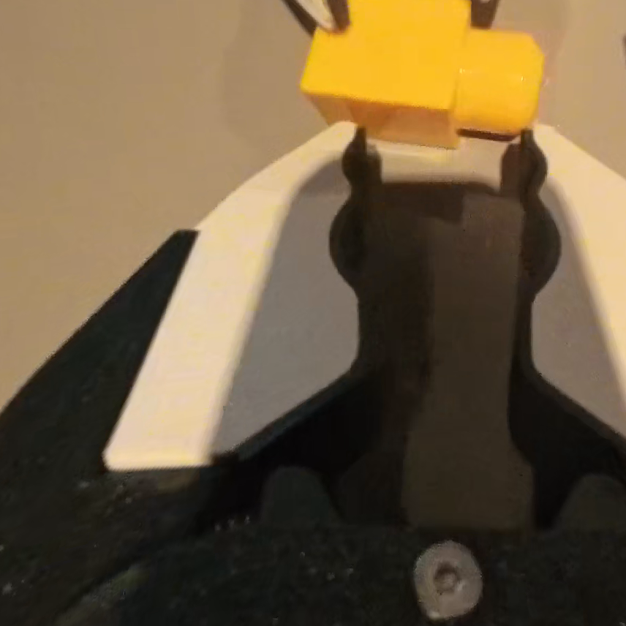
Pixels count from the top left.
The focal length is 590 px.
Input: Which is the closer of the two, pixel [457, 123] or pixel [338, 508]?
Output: pixel [457, 123]
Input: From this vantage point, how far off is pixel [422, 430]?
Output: 16 centimetres
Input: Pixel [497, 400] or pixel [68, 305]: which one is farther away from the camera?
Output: pixel [68, 305]
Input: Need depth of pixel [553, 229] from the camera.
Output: 9 centimetres
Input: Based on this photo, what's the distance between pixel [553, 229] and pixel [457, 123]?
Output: 6 centimetres
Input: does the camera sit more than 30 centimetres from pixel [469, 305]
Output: no
